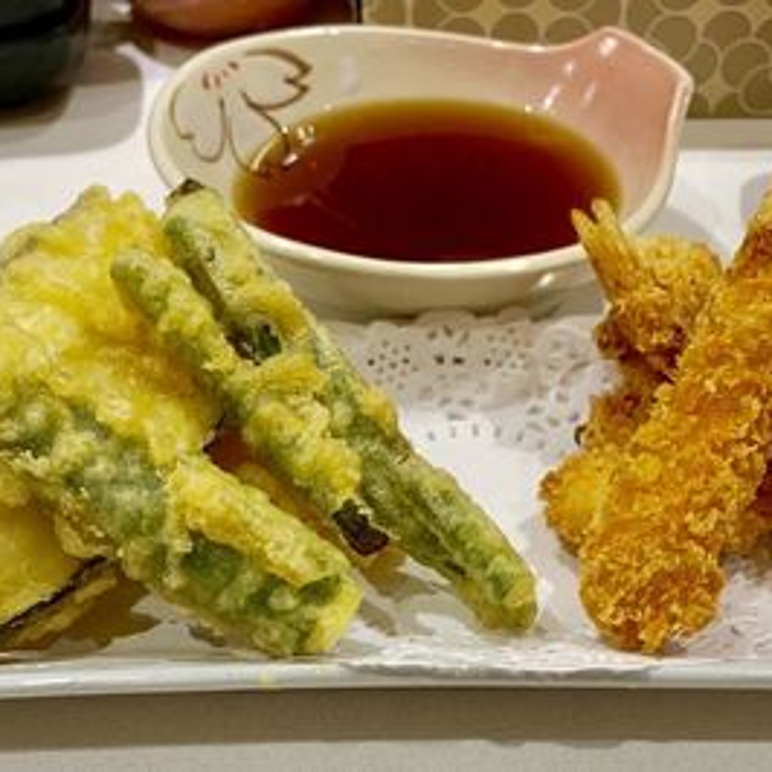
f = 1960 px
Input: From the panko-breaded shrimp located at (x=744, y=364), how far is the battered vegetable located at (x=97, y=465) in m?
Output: 0.118 m
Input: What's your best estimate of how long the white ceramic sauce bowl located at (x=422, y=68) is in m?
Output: 0.122 m
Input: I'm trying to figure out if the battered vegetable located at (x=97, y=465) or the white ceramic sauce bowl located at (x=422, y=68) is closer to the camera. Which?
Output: the battered vegetable
